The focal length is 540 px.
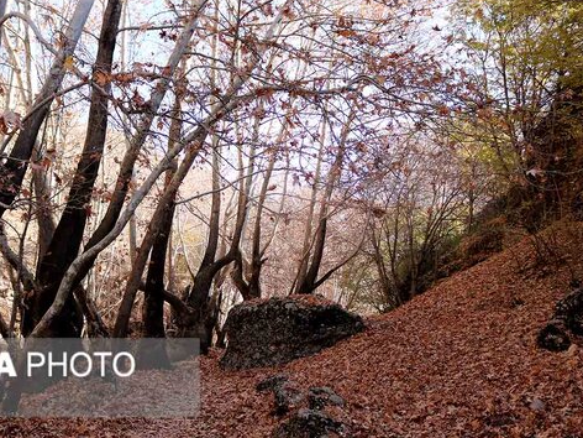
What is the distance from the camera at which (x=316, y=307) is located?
1106 cm

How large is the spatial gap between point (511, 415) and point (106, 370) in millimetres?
6575

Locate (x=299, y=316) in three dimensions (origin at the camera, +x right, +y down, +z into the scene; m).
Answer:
(0.16, 1.96, 10.86)

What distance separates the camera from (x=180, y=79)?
5495 millimetres

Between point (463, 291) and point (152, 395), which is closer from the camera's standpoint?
point (152, 395)

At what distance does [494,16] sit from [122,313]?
27.1ft

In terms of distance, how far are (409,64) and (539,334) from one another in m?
3.94

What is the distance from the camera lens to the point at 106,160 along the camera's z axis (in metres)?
17.2

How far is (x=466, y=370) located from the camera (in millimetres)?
7115

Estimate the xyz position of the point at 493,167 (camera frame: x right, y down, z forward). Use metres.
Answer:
(4.03, -1.02, 10.98)

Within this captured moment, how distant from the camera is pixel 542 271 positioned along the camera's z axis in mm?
10067

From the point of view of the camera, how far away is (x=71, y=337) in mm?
8470

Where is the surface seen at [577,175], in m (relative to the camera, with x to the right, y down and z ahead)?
(5.48, -0.84, 10.62)

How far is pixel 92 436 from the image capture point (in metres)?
5.83

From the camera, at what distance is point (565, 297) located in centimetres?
780

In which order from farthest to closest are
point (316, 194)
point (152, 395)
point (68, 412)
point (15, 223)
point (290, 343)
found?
point (15, 223) → point (316, 194) → point (290, 343) → point (152, 395) → point (68, 412)

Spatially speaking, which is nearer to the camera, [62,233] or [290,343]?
[62,233]

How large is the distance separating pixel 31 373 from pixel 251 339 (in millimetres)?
4274

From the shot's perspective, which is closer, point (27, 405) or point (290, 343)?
point (27, 405)

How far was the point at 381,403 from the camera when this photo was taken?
667 centimetres

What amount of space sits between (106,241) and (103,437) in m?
2.23

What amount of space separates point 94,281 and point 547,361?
435 inches

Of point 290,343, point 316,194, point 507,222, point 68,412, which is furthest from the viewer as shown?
point 316,194
